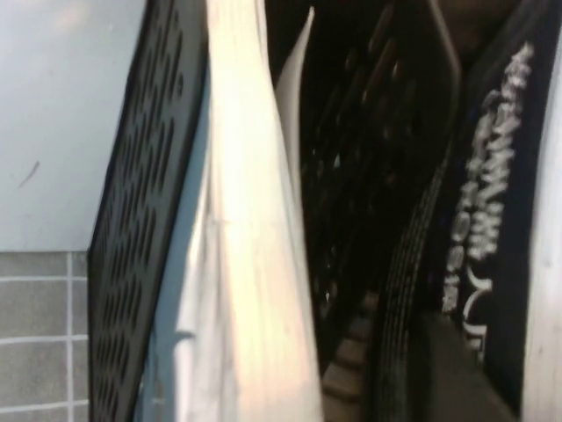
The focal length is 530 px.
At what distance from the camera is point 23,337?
0.35 meters

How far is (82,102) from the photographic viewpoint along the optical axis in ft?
0.87

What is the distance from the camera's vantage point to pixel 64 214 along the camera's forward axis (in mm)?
349

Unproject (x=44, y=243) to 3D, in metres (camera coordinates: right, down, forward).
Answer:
(-0.162, 0.014, 0.374)

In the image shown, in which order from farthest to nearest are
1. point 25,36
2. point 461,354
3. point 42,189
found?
point 42,189
point 25,36
point 461,354

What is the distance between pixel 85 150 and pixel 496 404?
10.58 inches

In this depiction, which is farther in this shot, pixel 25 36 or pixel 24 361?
pixel 24 361

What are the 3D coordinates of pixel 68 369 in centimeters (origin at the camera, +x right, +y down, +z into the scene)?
(-13.6, 9.5, 34.8)

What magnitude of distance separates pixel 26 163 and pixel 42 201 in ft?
0.14

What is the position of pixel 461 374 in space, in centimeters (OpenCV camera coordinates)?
(2.9, 2.4, 8.5)

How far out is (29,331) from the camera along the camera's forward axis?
353mm

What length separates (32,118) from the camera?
0.27 m

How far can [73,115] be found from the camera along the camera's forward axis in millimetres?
271

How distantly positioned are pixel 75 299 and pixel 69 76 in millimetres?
183

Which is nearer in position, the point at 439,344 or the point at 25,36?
the point at 439,344

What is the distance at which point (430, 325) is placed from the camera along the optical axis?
0.10 metres

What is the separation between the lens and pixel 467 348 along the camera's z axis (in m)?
0.09

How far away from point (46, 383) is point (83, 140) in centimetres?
16.0

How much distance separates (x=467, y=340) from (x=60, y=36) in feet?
0.68

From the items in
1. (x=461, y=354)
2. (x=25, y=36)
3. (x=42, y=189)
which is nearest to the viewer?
(x=461, y=354)

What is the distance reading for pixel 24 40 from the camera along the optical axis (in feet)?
0.74

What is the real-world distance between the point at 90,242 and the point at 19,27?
0.18 meters

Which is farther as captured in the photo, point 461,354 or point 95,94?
point 95,94
